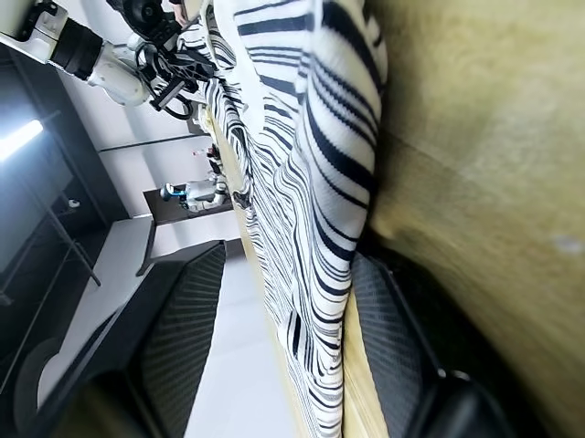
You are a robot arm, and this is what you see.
**Question:** Is the spot at pixel [370, 231] more remote from the camera than the spot at pixel [322, 407]?
A) Yes
B) No
**Answer:** B) No

**Question:** Please tell me the depth of the spot at pixel [383, 278] as seen from the camera.
A) 0.07 m
B) 0.04 m
**Answer:** A) 0.07 m

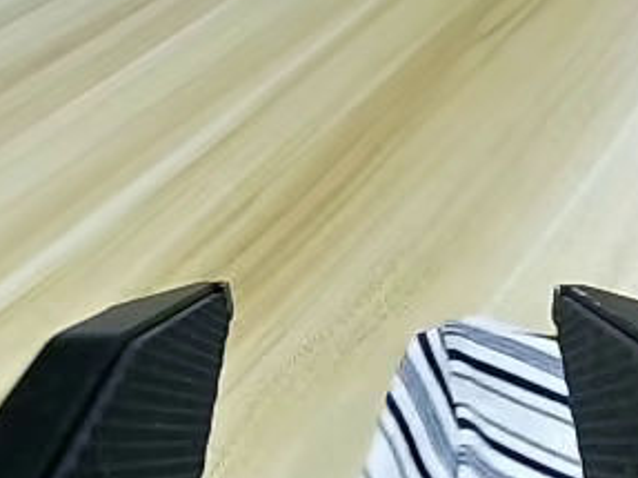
**Question:** Is the spot at pixel [230, 474] more remote from the camera than the spot at pixel [372, 234]?
A) No
B) Yes
**Answer:** A) No

**Question:** Please tell me the depth of the spot at pixel [196, 427] as seen from the camera.
A) 0.04 m
B) 0.09 m
C) 0.02 m
**Answer:** B) 0.09 m

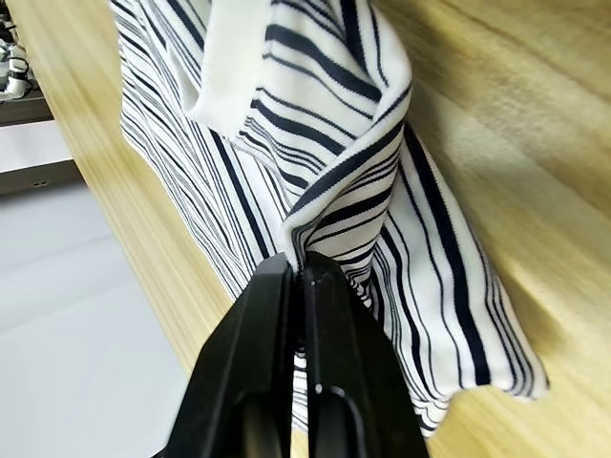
**Question:** Is the spot at pixel [182, 120] more remote from the camera than the spot at pixel [352, 238]?
A) Yes
B) No
**Answer:** A) Yes

**Question:** Please tell me the depth of the spot at pixel [554, 257] as seen from the camera.
A) 0.07 m
B) 0.12 m
**Answer:** A) 0.07 m

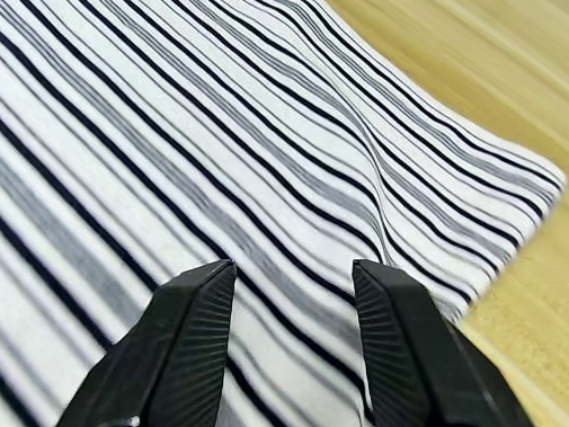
**Question:** Is the spot at pixel [550, 80] more remote from the camera than the spot at pixel [453, 119]?
A) Yes
B) No
**Answer:** A) Yes

**Question:** Please tell me the depth of the spot at pixel [467, 347] as seen from the camera.
A) 0.02 m
B) 0.03 m
C) 0.06 m
**Answer:** C) 0.06 m

